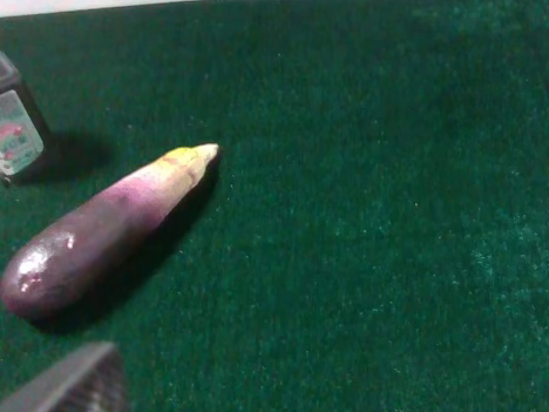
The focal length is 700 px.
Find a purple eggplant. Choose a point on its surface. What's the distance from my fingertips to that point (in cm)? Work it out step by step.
Where the fingertips would meet: at (400, 387), depth ≈ 12.0 cm
Purple eggplant: at (101, 236), depth ≈ 44.1 cm
Ahead = object depth − fingertip depth = 44.1 − 12.0 = 32.1 cm
Right of the fingertips ≈ -17.3 cm
Down from the fingertips ≈ -1.2 cm
Distance = √(ahead² + right² + down²) = √(32.1² + (-17.3)² + (-1.2)²) = 36.5 cm
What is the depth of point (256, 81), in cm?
58.9
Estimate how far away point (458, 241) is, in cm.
46.9
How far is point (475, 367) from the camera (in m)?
0.41
